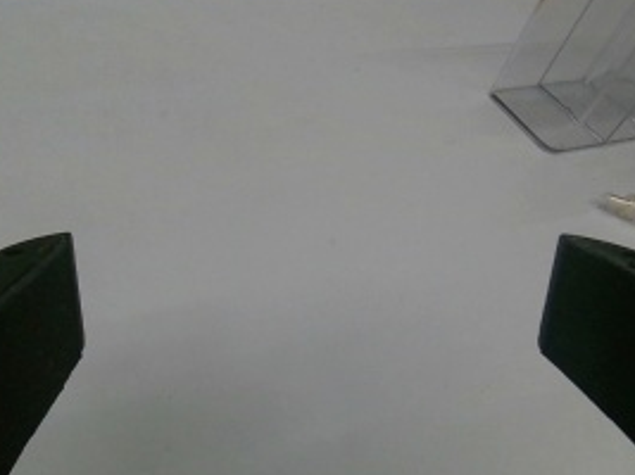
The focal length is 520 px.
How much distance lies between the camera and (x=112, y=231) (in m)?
0.197

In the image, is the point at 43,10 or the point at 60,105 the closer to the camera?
the point at 60,105

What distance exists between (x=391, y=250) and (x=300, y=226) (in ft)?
0.130

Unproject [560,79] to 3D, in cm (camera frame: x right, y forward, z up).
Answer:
(12.1, 27.1, 7.9)

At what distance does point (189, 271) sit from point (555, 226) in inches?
6.91

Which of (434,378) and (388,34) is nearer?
(434,378)

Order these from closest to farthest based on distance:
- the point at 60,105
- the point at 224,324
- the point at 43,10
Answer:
the point at 224,324 → the point at 60,105 → the point at 43,10

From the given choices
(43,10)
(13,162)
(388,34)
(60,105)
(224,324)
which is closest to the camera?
(224,324)

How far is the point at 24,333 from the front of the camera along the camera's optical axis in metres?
0.071

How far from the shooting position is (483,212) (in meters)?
0.253

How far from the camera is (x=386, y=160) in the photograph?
10.34 inches

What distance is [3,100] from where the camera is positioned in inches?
9.15

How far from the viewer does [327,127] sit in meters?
0.271

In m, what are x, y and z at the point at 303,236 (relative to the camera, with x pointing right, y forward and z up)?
(-0.006, 0.217, 0.000)

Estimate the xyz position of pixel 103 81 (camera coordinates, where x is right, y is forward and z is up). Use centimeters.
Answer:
(-10.9, 25.7, 7.9)

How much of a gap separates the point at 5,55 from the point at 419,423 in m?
0.262

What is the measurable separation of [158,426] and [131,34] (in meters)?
0.230

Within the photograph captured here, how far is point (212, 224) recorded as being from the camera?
0.211 meters

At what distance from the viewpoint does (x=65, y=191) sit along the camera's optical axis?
8.07 inches

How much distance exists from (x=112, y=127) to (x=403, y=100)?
161mm

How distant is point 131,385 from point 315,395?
6.0cm

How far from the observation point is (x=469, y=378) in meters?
0.190
